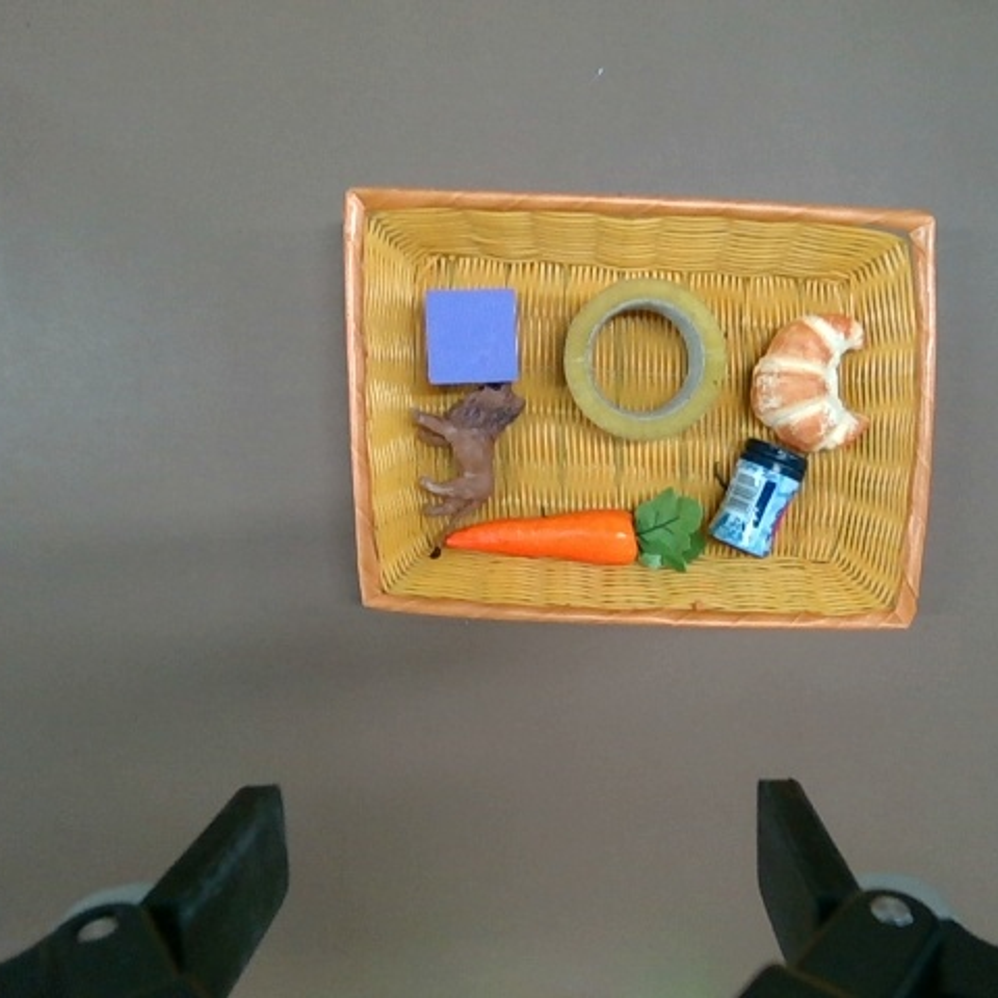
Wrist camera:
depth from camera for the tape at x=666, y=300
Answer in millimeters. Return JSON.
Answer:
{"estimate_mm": 564}
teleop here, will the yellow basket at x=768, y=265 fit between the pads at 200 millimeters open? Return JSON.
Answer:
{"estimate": false}
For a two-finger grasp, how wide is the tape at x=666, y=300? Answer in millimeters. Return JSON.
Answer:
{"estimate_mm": 114}
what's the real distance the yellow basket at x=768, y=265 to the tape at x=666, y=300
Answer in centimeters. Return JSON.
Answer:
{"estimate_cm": 8.2}
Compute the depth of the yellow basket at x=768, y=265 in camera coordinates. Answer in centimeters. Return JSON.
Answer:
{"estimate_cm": 57.9}
